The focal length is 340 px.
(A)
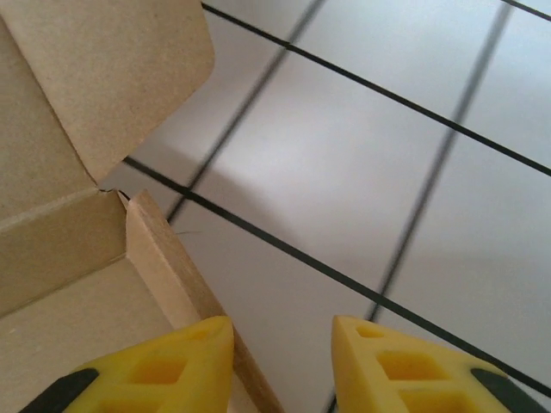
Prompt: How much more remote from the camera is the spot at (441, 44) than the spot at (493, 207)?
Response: about 2.8 cm

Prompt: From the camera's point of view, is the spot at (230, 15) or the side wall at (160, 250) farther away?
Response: the spot at (230, 15)

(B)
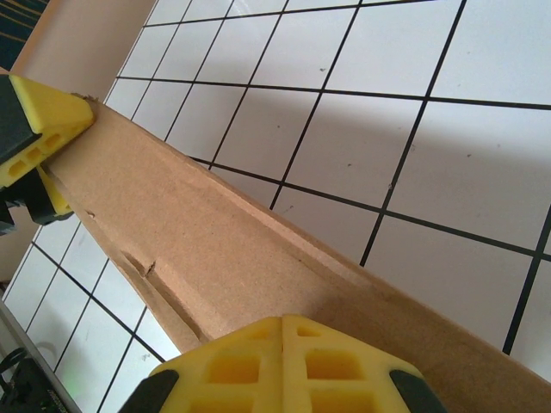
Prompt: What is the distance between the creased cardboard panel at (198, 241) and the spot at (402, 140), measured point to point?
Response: about 20.4 cm

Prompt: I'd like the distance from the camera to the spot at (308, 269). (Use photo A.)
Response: about 15.1 cm

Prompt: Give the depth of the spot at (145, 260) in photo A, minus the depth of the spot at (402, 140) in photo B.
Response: -15.5 cm

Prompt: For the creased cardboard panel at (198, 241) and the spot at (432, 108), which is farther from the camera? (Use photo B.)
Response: the spot at (432, 108)

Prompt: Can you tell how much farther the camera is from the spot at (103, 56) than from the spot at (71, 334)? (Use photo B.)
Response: about 17.7 cm

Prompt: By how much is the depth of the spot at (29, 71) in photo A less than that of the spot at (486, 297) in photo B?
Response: 12.9 cm

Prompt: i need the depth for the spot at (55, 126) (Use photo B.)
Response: about 17.6 cm

